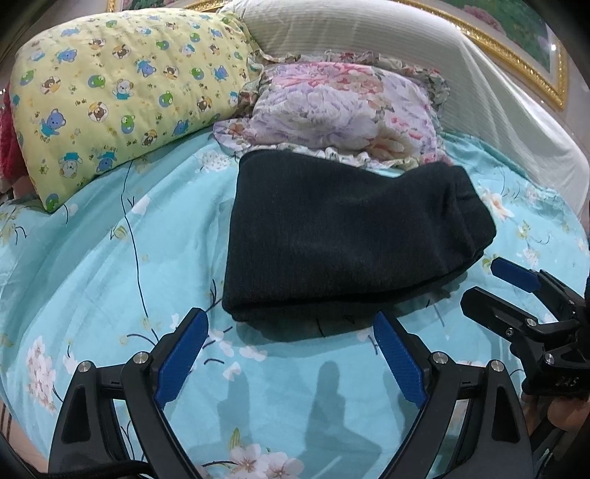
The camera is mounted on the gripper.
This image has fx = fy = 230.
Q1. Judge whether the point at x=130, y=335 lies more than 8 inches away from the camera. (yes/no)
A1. no

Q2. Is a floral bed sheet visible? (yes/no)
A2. yes

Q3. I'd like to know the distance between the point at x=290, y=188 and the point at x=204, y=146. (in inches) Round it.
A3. 9 inches

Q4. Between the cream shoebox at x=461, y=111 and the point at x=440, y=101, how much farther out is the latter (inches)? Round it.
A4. not found

